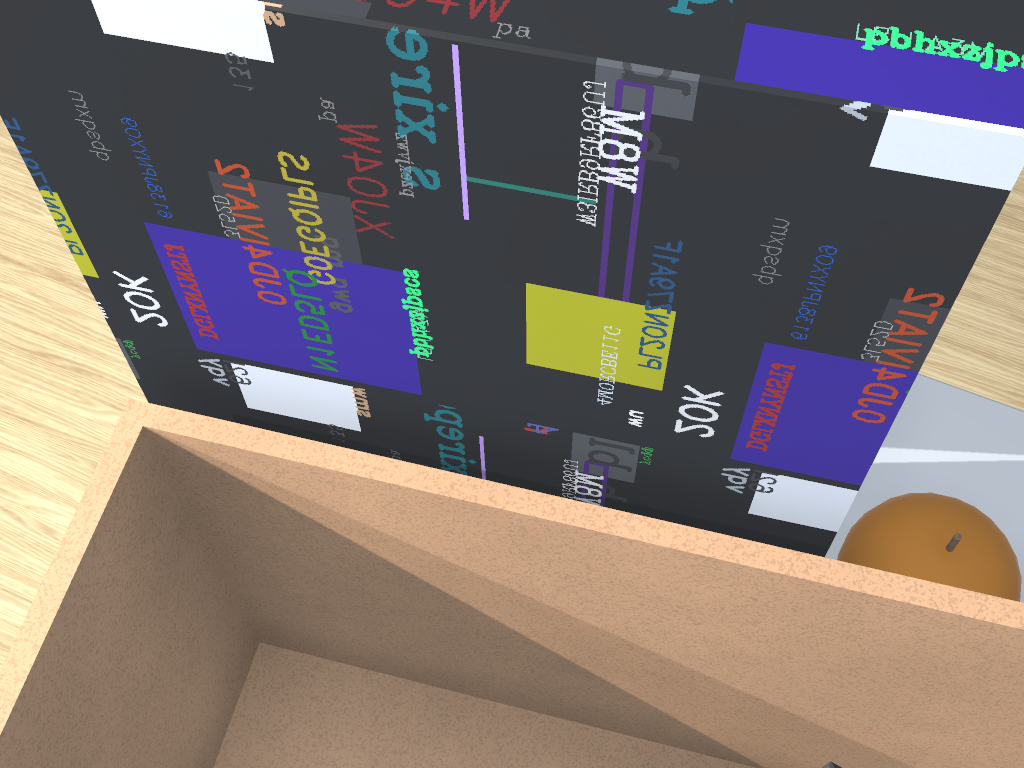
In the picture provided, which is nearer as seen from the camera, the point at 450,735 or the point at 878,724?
the point at 878,724

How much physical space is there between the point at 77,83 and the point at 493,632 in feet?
0.72

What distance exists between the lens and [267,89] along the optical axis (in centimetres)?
23.2

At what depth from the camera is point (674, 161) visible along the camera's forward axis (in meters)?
0.22

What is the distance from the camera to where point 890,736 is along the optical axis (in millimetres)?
386

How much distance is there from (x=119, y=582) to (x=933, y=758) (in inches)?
9.75

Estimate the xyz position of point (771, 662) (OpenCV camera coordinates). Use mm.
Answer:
(73, 78, 359)

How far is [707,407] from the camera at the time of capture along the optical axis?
29.0 centimetres

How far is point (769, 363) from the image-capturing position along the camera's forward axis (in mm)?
268

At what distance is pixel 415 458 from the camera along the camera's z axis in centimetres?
34.9

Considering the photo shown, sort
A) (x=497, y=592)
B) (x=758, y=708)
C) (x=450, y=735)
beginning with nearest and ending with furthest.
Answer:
1. (x=497, y=592)
2. (x=758, y=708)
3. (x=450, y=735)

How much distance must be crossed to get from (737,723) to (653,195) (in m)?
0.24

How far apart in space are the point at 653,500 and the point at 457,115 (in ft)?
0.47

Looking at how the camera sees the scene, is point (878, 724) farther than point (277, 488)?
Yes

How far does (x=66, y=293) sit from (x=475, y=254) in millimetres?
1380

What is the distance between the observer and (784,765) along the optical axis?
43.8cm

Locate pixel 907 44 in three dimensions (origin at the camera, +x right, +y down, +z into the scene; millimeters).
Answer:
(64, -55, 207)

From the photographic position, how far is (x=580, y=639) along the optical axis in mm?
383

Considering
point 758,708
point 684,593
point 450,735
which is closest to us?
point 684,593

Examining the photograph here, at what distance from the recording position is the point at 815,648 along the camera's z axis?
1.122 feet

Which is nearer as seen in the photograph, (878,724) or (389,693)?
(878,724)

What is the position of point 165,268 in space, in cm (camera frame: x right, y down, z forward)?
(-8.0, -2.7, 29.5)
